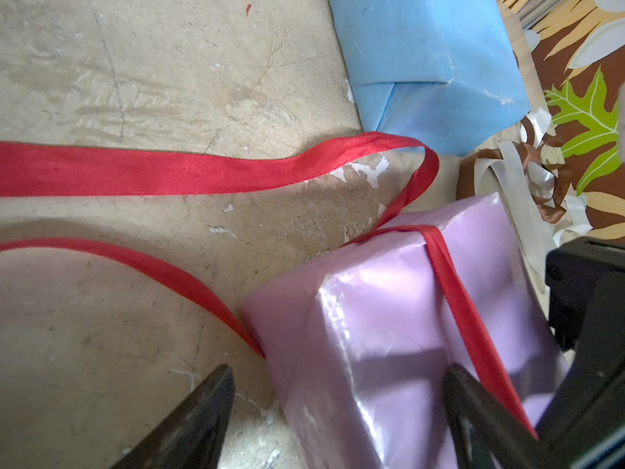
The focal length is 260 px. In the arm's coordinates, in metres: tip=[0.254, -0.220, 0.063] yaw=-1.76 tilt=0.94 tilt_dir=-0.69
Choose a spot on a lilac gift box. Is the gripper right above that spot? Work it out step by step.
Lilac gift box: at (395, 324)
Spot straight below the gripper: (342, 380)
Gap right in the image ≈ 0.009 m
Gap up in the image ≈ 0.018 m
Image right, in the arm's axes = (cos(yaw), sin(yaw)) = (cos(-1.76), sin(-1.76)) = (-0.188, -0.982)
Image up, in the arm's axes = (-sin(yaw), cos(yaw)) = (0.982, -0.188)
Move = gap right · image right + gap up · image up = 0.009 · (-0.188, -0.982) + 0.018 · (0.982, -0.188) = (0.016, -0.012) m
Goal = tip + move = (0.254, -0.220) + (0.016, -0.012) = (0.270, -0.232) m
Length of the move = √(0.016² + (-0.012)²) = 0.02000 m
Lined up (within 0.02 m)? 0.02000 ≥ 0.02, so no
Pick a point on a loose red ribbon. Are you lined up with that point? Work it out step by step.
Loose red ribbon: at (172, 170)
Spot straight below the gripper: (342, 380)
Gap right in the image ≈ -0.065 m
Gap up in the image ≈ 0.084 m
Image right, in the arm's axes = (cos(yaw), sin(yaw)) = (cos(-1.76), sin(-1.76)) = (-0.188, -0.982)
Image up, in the arm's axes = (-sin(yaw), cos(yaw)) = (0.982, -0.188)
Move = gap right · image right + gap up · image up = -0.065 · (-0.188, -0.982) + 0.084 · (0.982, -0.188) = (0.095, 0.048) m
Goal = tip + move = (0.254, -0.220) + (0.095, 0.048) = (0.349, -0.172) m
Length of the move = √(0.095² + 0.048²) = 0.106 m
Lined up (within 0.02 m)? 0.106 ≥ 0.02, so no
